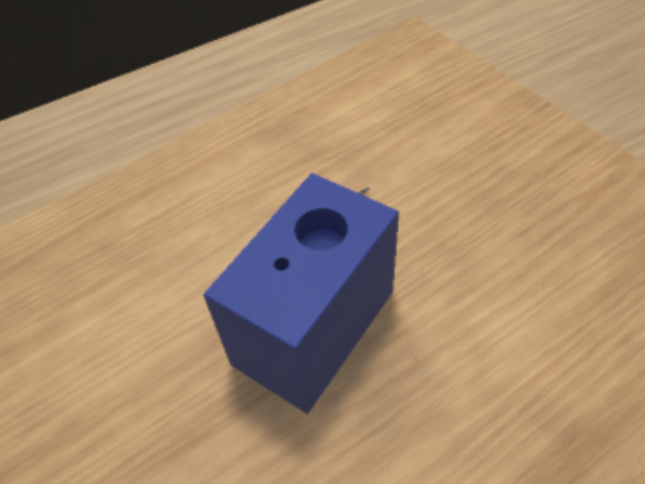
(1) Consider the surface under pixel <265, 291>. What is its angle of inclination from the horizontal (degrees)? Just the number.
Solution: 0
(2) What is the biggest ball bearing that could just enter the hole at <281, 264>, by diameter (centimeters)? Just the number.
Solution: 0.7
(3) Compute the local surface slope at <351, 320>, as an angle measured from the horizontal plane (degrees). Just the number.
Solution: 90
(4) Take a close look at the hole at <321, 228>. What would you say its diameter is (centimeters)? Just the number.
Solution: 2.5
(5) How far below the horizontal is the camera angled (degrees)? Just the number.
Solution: 52
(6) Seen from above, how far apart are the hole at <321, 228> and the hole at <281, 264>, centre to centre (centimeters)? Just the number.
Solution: 2.6
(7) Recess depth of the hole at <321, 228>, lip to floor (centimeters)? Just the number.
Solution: 1.6
